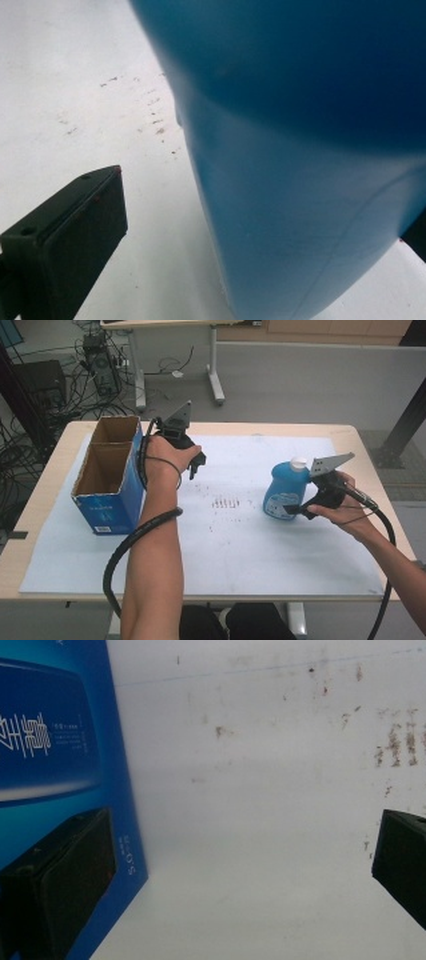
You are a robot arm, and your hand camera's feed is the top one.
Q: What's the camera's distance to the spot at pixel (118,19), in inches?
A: 12.2 in.
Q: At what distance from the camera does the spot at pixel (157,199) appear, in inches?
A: 7.4 in.
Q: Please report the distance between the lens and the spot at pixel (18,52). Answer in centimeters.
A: 28.7 cm.
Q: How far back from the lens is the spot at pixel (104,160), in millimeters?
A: 209 mm.
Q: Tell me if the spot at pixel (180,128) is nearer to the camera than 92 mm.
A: No.
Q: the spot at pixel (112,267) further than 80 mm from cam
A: Yes.
